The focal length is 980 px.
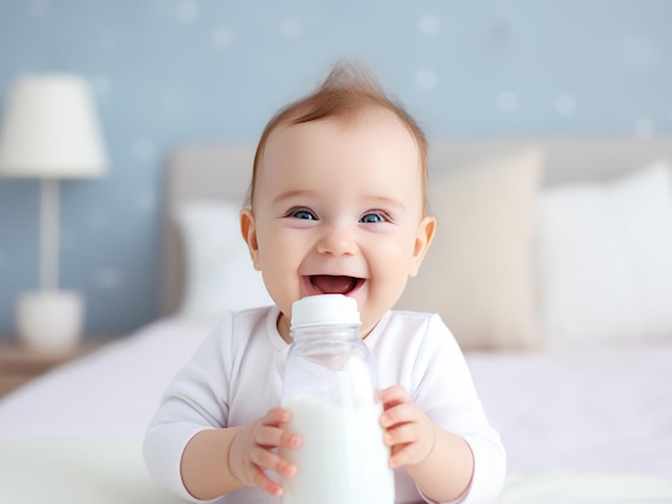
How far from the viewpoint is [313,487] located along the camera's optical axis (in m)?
0.79

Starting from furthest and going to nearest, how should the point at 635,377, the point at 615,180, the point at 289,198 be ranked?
the point at 615,180 → the point at 635,377 → the point at 289,198

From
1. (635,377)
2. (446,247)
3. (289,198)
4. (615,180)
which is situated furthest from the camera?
(615,180)

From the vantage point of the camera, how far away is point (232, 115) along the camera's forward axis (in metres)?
3.16

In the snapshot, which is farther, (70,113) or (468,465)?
(70,113)

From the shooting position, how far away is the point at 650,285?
241 cm

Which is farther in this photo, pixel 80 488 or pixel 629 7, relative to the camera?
pixel 629 7

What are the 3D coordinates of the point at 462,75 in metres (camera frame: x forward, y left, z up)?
(3.05, -0.39, 0.55)

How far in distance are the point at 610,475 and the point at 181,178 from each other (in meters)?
2.21

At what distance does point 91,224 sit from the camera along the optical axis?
10.7 ft

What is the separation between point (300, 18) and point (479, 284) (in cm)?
125

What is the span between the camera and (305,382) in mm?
808

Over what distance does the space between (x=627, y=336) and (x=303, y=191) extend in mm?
1709

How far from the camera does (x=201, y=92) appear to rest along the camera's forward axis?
10.4ft

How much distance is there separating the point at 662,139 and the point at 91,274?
1.88 metres

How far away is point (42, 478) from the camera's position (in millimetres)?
1076

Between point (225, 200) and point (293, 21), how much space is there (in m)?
0.61

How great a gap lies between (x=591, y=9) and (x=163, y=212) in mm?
1496

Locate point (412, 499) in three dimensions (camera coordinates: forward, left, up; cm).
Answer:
(100, -8, -25)

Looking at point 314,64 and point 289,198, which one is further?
point 314,64

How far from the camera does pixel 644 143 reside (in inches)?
116

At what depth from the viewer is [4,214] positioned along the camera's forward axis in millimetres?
3303

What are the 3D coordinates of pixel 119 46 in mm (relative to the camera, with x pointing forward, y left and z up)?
(3209, 715, 677)
